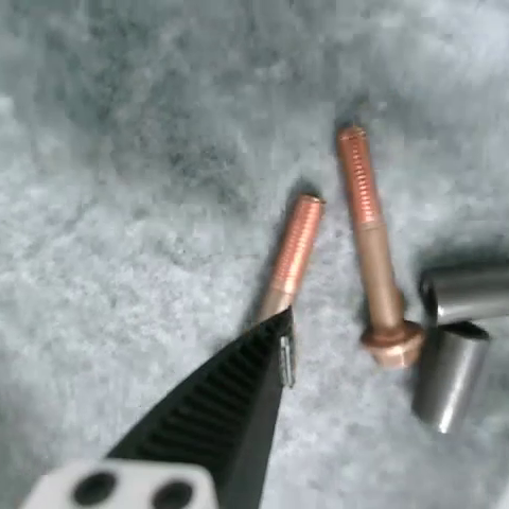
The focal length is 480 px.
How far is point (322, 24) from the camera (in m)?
0.131
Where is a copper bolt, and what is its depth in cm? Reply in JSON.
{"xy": [393, 339], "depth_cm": 14.9}
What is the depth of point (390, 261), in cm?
15.0
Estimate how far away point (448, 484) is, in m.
0.182
